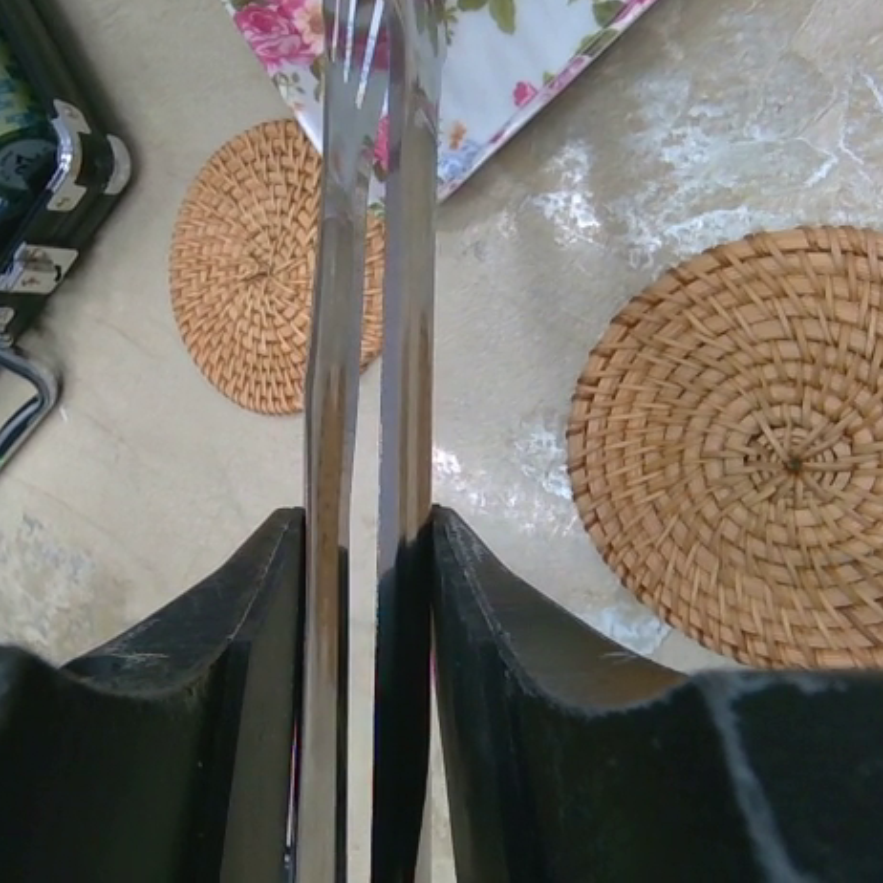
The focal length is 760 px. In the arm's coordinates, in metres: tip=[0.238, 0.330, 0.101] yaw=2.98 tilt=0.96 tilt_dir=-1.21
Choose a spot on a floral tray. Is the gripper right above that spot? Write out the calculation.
Floral tray: at (526, 27)
Where the gripper would land: (540, 478)
Gap right in the picture ≈ -0.001 m
Gap up in the picture ≈ 0.123 m
Picture right, in the arm's axes = (cos(yaw), sin(yaw)) = (cos(2.98), sin(2.98)) = (-0.987, 0.161)
Picture up, in the arm's axes = (-sin(yaw), cos(yaw)) = (-0.161, -0.987)
Move = gap right × picture right + gap up × picture up = -0.001 × (-0.987, 0.161) + 0.123 × (-0.161, -0.987) = (-0.019, -0.122) m
Goal = tip + move = (0.238, 0.330) + (-0.019, -0.122) = (0.219, 0.208) m
Length of the move = √((-0.019)² + (-0.122)²) = 0.123 m
Lined up (within 0.02 m)? 0.123 ≥ 0.02, so no
